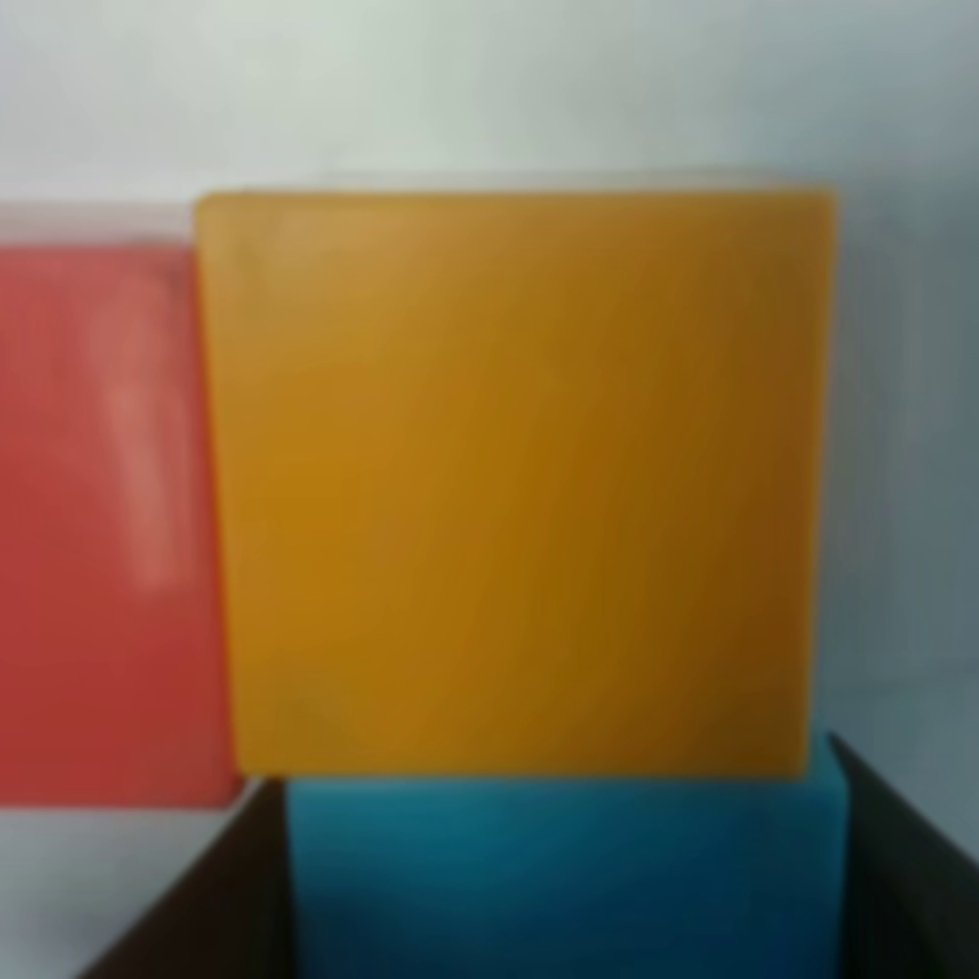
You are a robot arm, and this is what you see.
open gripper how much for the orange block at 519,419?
Around 0.04 meters
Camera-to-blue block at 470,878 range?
Around 0.09 meters
